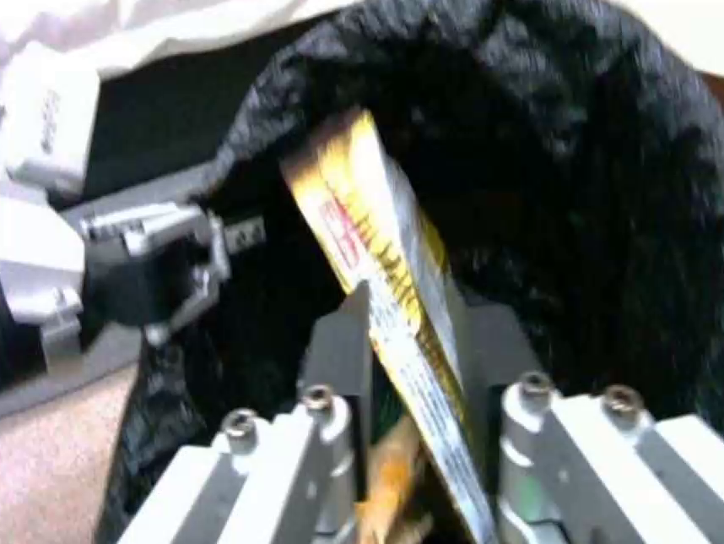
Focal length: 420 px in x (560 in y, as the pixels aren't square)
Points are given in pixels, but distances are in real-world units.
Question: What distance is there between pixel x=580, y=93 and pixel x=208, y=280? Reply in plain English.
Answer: I get 19.6 centimeters.

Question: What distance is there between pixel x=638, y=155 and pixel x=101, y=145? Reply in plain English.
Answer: I get 56.5 centimeters.

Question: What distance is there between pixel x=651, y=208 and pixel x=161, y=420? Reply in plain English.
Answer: I get 24.4 centimeters.

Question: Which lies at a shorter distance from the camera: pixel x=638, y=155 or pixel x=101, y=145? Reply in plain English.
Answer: Pixel x=638, y=155.

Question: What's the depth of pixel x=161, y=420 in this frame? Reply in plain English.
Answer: Roughly 21.9 centimeters.

